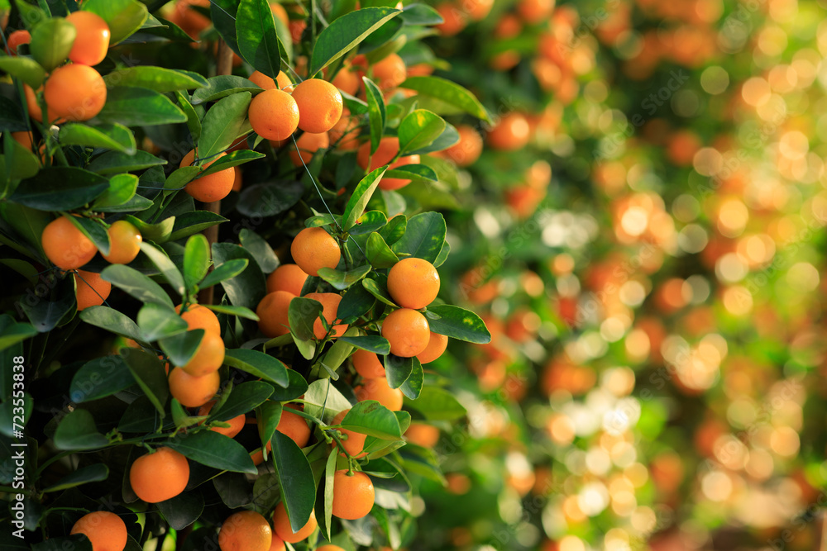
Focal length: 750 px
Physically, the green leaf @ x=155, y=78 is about 2.5 inches in length.
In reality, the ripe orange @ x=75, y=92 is 1.4 inches wide.
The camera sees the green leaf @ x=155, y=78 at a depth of 18.4 inches.
